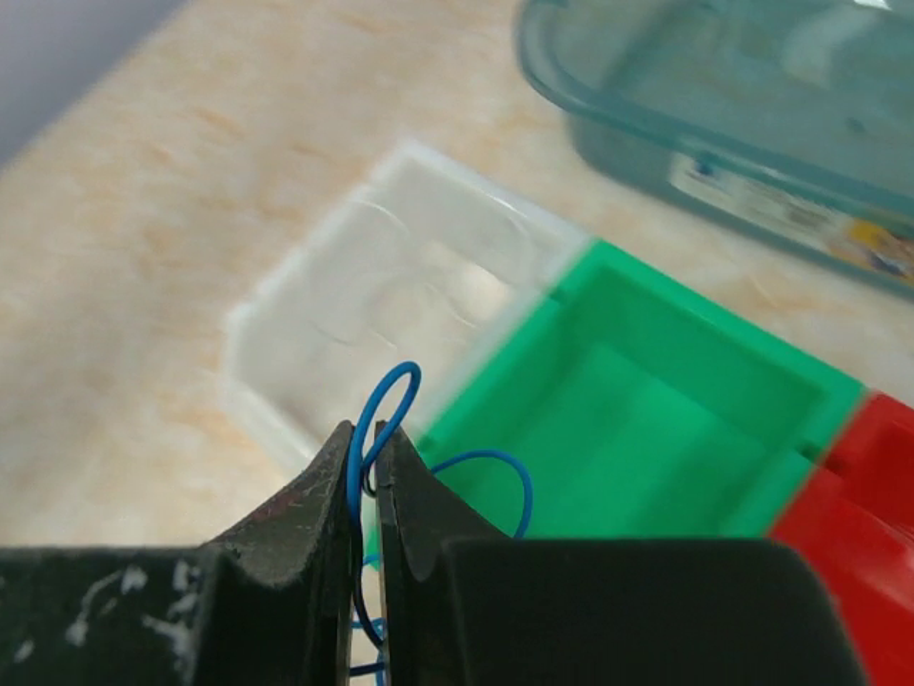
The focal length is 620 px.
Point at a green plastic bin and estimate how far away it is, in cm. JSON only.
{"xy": [664, 413], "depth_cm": 31.5}
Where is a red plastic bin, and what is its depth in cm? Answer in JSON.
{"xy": [883, 522], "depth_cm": 27.0}
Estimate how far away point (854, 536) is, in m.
0.272
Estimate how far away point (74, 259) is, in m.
0.473
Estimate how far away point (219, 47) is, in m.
0.543
